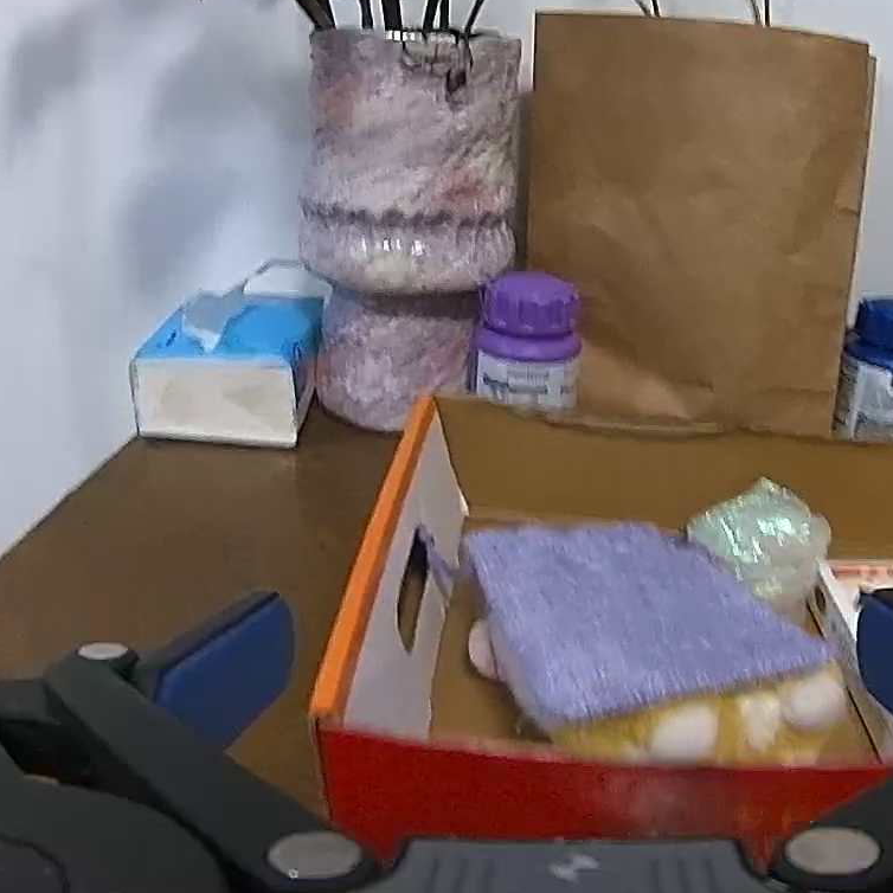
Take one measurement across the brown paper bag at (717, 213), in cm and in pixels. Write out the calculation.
Actual size ~ 20.3 cm
Edges: (528, 196), (857, 226)
Size in the image = sqrt((857 - 528)**2 + (226 - 196)**2) = 330 px
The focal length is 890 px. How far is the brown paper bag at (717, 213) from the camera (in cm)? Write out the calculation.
Depth = focal length * actual size / size in the image = 890 * 20.3 / 330 = 54.7 cm
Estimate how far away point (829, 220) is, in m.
0.509
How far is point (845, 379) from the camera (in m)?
0.560
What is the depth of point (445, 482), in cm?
41.2
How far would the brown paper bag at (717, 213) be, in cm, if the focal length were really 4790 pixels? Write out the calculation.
Depth = focal length * actual size / size in the image = 4790 * 20.3 / 330 = 294.7 cm
